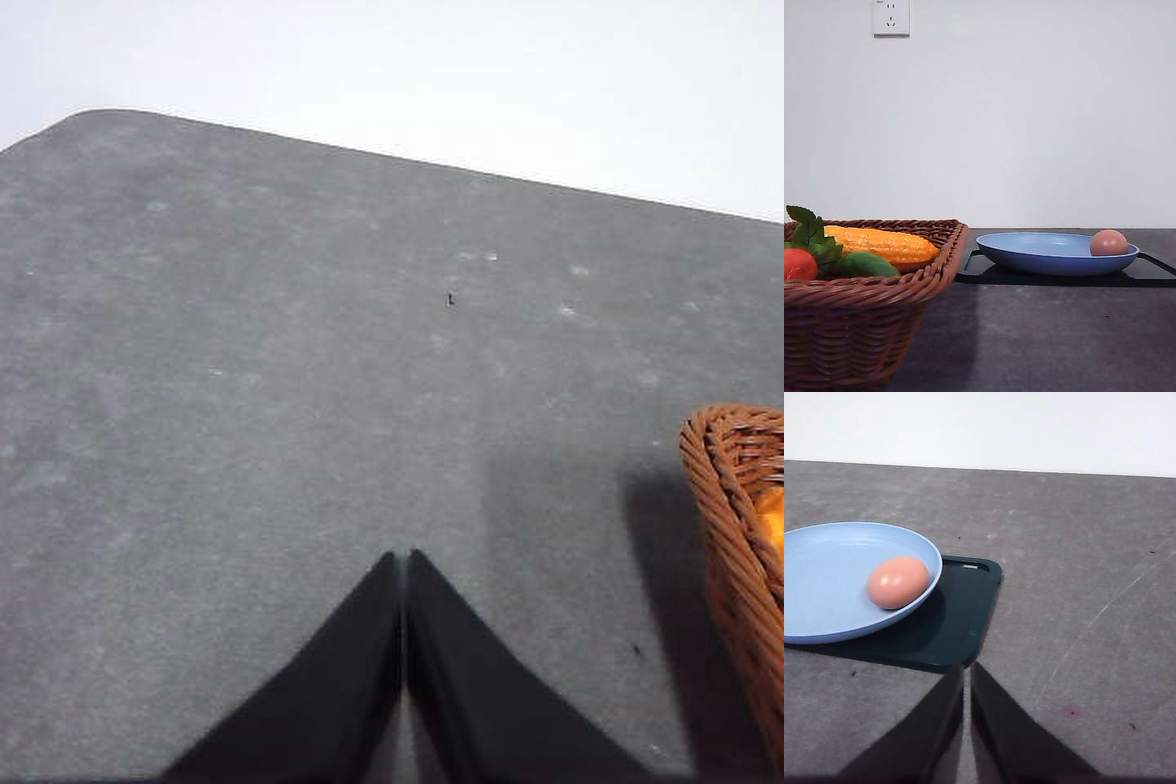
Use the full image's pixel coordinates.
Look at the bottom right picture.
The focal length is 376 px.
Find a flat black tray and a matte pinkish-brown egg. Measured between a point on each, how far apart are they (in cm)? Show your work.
Flat black tray: pixel (951, 625), depth ≈ 32.0 cm
Matte pinkish-brown egg: pixel (898, 583), depth ≈ 31.2 cm
Difference in the image plane ≈ 5.6 cm
Depth difference = 32.0 - 31.2 = 0.8 cm
Distance = √(difference in the image plane² + depth difference²) = √(5.6² + 0.8²) = 5.7 cm
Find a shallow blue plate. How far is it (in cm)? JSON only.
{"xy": [791, 588], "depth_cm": 36.0}
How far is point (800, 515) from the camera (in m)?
0.535
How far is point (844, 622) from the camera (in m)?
0.319
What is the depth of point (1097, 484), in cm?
62.9
